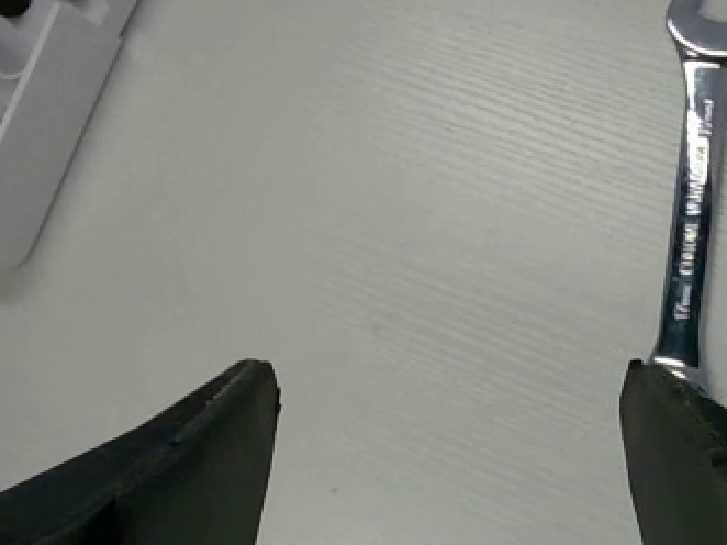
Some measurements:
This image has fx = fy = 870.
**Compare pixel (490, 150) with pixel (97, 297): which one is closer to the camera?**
pixel (490, 150)

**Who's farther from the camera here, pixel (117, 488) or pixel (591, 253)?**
pixel (591, 253)

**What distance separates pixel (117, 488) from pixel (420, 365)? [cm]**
25.8 cm

